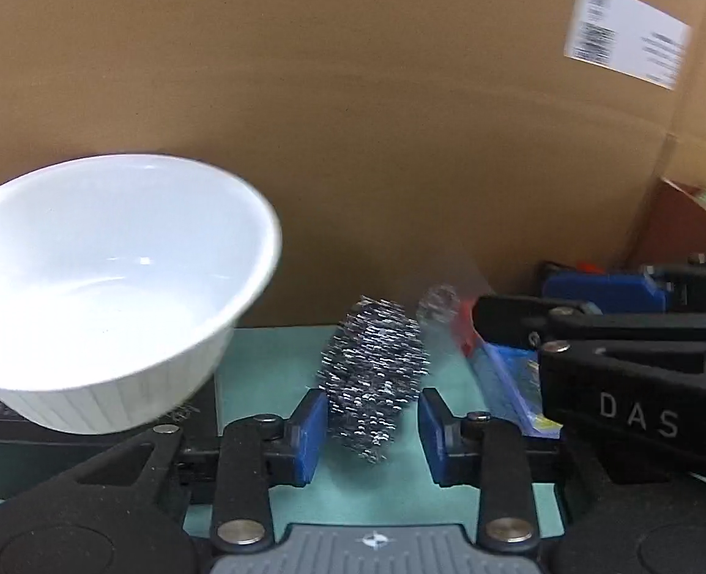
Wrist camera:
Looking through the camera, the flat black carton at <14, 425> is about 110 mm away.
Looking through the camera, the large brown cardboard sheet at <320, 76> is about 161 mm away.
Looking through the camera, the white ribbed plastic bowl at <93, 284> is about 155 mm away.
